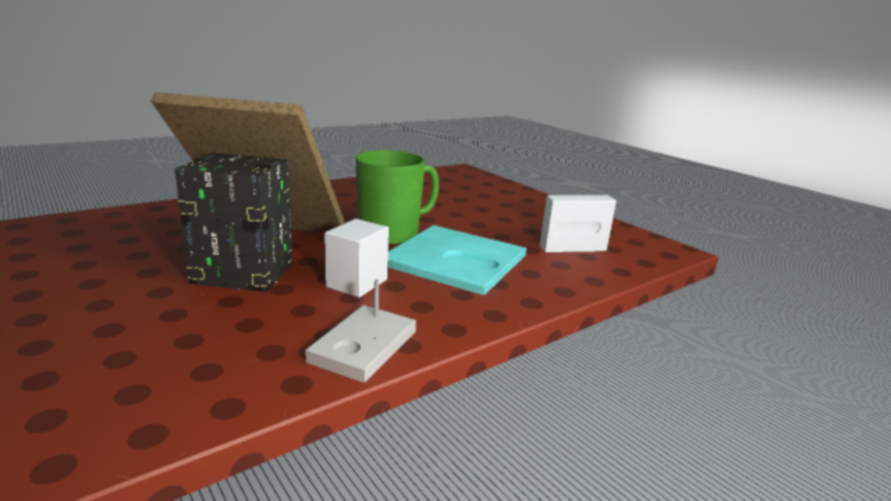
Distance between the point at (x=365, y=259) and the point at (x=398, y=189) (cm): 15
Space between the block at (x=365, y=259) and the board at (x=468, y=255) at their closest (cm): 3
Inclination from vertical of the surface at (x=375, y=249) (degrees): 0
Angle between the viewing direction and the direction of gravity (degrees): 67
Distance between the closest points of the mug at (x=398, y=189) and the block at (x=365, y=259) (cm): 9
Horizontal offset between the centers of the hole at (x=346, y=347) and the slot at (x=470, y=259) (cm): 23
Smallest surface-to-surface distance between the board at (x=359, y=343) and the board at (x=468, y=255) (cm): 11
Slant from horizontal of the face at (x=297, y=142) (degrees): 50
